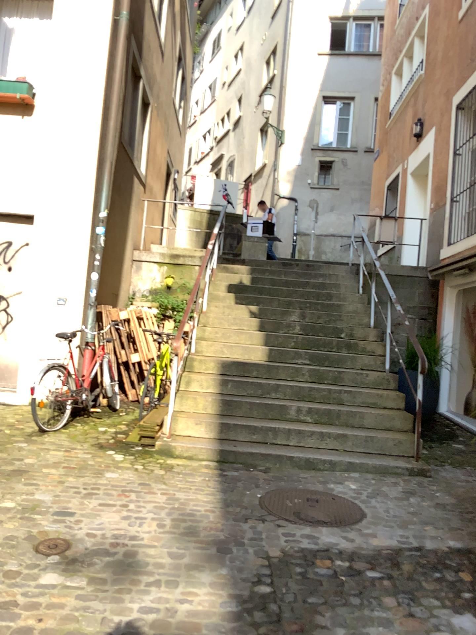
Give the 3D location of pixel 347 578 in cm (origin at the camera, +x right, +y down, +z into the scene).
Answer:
(54, 131, 262)

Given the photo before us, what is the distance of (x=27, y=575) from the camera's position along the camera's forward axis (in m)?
2.44

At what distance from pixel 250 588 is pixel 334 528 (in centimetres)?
94

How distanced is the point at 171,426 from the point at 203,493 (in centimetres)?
121

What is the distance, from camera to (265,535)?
307 centimetres

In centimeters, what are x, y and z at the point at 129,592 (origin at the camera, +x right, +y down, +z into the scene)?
(-49, 124, 235)

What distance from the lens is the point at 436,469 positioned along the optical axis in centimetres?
473

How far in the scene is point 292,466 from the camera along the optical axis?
447 cm

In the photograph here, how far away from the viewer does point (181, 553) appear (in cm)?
276

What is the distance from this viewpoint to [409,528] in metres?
3.29

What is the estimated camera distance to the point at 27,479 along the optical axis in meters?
3.65

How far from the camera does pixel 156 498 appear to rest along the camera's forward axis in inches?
137

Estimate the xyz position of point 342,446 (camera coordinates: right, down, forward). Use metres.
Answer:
(0.94, 1.19, 4.80)

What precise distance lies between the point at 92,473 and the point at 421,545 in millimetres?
2287

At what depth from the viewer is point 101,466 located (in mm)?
4027
